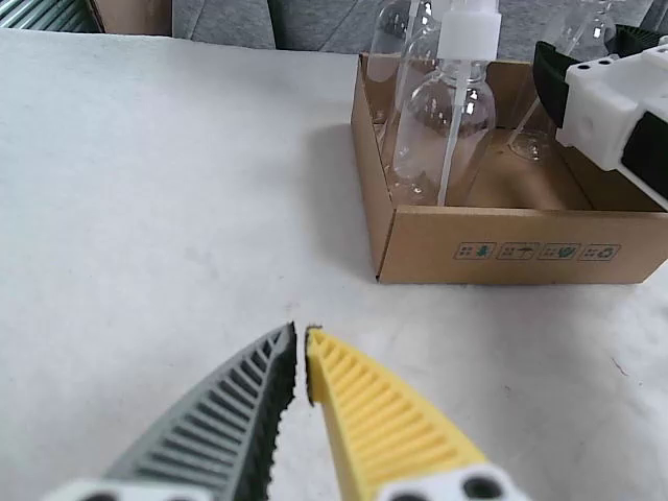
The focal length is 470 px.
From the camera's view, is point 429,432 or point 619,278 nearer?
point 429,432

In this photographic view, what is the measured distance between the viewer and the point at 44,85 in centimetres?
37.3

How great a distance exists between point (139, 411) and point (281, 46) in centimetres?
35.7

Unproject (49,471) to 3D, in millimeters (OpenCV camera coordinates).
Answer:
(-111, 85, 182)

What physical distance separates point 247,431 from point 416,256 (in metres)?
0.16

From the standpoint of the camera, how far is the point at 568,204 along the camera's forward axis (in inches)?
12.25

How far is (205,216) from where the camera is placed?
11.18 inches

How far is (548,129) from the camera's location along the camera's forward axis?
0.35 meters

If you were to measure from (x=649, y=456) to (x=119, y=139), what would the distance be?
1.167ft

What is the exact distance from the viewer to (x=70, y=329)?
22.5cm

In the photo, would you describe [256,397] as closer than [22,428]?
Yes

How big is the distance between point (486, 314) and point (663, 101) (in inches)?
4.81

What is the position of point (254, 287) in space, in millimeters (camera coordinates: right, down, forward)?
(-43, 19, 250)

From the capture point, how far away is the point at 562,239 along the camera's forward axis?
233mm

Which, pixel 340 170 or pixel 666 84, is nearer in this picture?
pixel 666 84

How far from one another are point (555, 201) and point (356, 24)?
229 mm

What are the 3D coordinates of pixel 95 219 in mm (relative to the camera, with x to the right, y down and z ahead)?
(-140, -19, 276)

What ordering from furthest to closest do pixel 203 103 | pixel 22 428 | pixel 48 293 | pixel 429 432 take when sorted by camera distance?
pixel 203 103 > pixel 48 293 > pixel 22 428 > pixel 429 432

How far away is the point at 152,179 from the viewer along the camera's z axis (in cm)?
30.5

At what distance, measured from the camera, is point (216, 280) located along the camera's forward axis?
0.826ft

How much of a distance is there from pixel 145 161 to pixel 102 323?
0.13 meters

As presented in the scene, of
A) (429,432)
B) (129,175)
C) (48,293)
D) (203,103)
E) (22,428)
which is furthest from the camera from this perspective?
(203,103)

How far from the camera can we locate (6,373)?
20.8 cm
